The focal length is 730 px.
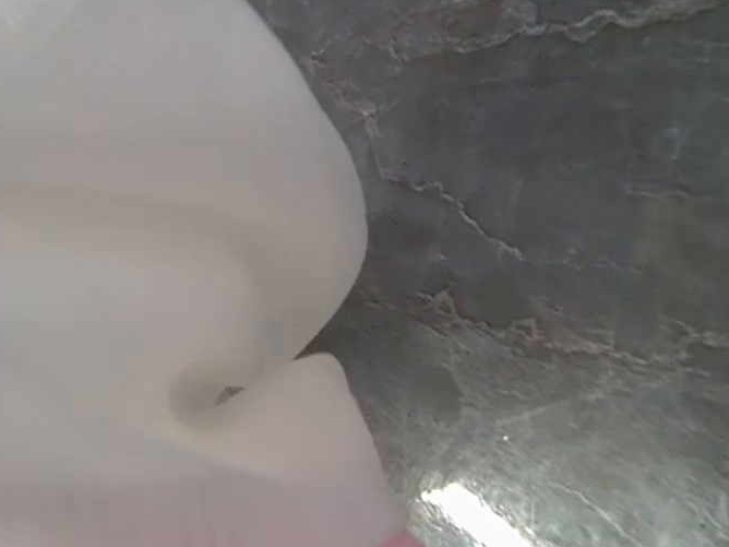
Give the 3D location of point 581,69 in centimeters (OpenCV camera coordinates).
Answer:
(5.1, -4.4, 17.4)

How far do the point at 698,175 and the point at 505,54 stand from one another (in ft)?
0.179

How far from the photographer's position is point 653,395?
16.1 cm

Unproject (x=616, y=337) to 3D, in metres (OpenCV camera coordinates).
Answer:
(0.057, 0.014, 0.166)

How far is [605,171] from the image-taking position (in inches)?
6.66

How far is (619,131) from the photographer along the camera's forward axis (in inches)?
6.60

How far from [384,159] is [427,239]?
0.081ft

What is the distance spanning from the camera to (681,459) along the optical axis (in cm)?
15.7

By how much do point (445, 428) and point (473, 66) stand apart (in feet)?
0.284

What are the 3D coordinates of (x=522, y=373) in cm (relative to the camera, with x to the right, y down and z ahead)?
(3.8, 2.3, 17.8)

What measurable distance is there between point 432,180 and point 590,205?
0.042 meters

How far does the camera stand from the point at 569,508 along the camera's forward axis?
0.557 feet

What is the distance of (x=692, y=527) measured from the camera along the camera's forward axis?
15.6cm

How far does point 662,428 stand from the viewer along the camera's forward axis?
160 millimetres

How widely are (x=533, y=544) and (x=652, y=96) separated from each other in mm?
100

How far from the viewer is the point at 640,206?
0.540 ft

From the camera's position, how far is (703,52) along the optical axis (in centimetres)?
15.9
